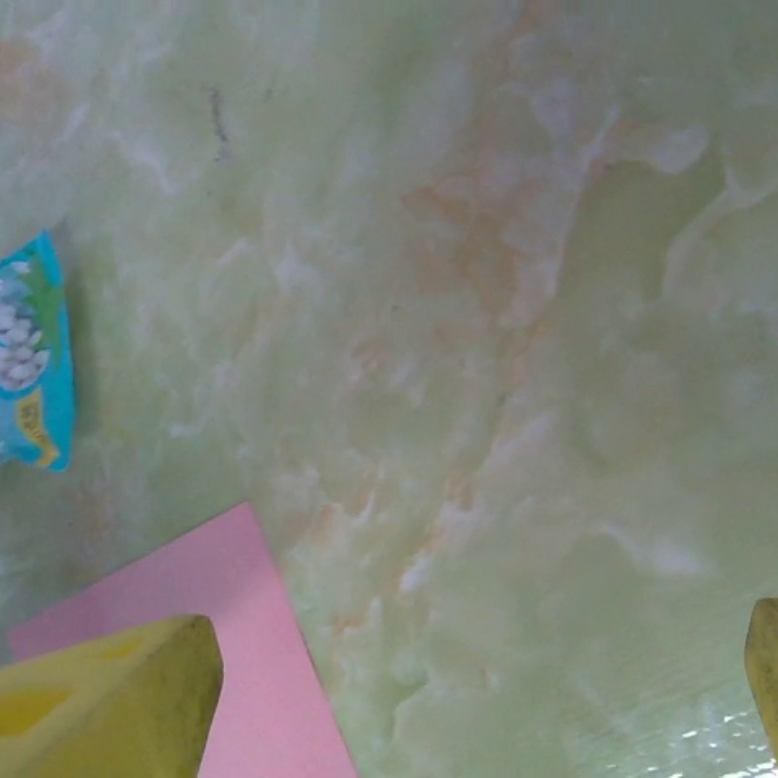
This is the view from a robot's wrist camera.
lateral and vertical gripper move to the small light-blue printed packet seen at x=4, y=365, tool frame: 7.4 inches to the left, then 0.9 inches down
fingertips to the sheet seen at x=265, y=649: 6.2 inches
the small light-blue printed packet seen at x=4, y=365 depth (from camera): 9.8 inches
